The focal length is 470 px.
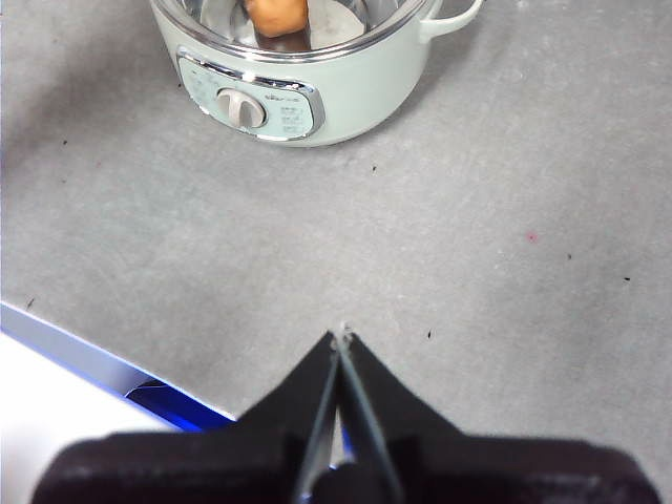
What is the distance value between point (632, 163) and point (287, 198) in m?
0.335

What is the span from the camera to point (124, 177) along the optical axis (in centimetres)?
45.1

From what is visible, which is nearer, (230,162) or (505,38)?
(230,162)

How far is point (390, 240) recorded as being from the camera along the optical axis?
43.6 cm

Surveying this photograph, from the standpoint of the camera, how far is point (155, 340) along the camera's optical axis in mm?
406

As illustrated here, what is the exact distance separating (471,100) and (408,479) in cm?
47.1

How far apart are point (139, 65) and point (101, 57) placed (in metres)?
0.041

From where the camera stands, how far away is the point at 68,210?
0.441m

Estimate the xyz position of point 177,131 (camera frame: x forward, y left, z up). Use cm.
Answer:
(46.7, 16.3, 11.7)

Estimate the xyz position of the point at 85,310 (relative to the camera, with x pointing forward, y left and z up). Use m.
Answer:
(0.413, 0.225, -0.052)

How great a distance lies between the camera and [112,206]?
0.442m

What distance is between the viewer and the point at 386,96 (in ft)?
1.338

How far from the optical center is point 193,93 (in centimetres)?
39.3

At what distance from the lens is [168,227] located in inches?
17.21

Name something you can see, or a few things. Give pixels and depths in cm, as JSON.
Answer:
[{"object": "pot", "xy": [347, 105], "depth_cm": 38.4}, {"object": "tan potato", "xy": [278, 16], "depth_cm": 40.3}]

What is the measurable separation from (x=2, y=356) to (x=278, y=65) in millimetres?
336

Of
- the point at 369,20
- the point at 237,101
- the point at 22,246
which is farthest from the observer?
the point at 369,20

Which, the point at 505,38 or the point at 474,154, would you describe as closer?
the point at 474,154
